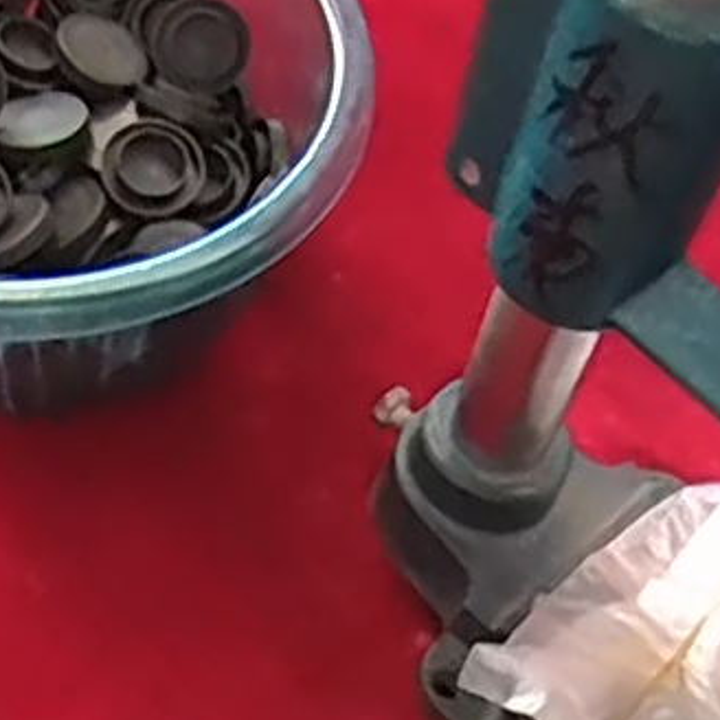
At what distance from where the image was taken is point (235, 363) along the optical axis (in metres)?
0.44

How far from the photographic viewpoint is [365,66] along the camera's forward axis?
0.41 meters

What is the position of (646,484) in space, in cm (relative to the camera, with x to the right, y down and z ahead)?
(8.5, 3.7, 40.6)

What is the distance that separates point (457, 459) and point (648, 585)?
0.06 m

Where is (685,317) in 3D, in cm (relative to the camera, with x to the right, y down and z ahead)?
(7.1, -0.9, 30.3)

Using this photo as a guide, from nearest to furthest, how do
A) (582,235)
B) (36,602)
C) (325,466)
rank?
(582,235)
(36,602)
(325,466)

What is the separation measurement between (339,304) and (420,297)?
0.091ft

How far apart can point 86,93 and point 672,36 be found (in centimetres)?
24.7

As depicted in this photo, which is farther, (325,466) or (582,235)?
(325,466)

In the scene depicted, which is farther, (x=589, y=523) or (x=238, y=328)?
(x=238, y=328)

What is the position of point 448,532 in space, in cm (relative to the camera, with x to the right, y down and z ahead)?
(2.5, 5.0, 38.5)

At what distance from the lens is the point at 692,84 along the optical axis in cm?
25.8

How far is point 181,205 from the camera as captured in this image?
0.43 m

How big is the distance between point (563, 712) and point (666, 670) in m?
0.04

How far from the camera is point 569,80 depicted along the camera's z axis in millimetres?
273

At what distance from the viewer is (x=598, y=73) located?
0.27 metres

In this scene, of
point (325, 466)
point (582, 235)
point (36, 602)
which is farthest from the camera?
point (325, 466)

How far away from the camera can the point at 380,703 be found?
37.6 centimetres

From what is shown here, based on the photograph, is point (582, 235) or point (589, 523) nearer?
point (582, 235)

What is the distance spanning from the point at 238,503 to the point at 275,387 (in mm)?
46

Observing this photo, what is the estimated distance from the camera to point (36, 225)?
418 millimetres

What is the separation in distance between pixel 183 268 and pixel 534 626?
0.451 ft

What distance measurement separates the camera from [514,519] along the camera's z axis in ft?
1.27
